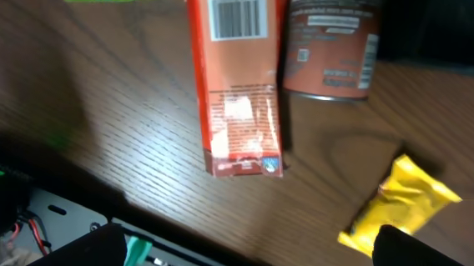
Question: Guess how far the red packet at [238, 85] is from the lens. (in m)
Answer: 0.199

Question: The red packet at [238, 85] relative to the end effector axis, up/down, as seen from the wrist camera? (in m) Positive means up.
Answer: 0.023

